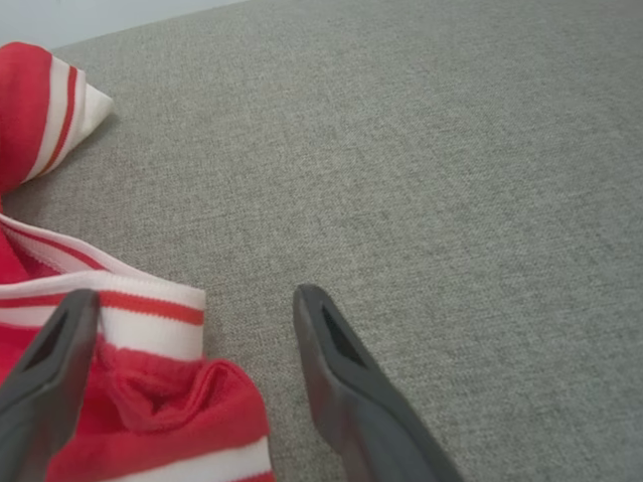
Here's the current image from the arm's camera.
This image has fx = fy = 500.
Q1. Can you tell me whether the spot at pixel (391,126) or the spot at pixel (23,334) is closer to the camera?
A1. spot at pixel (23,334)

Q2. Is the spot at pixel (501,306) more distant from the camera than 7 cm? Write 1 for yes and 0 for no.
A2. 1

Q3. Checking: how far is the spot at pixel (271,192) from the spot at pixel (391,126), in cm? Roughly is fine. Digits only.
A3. 5

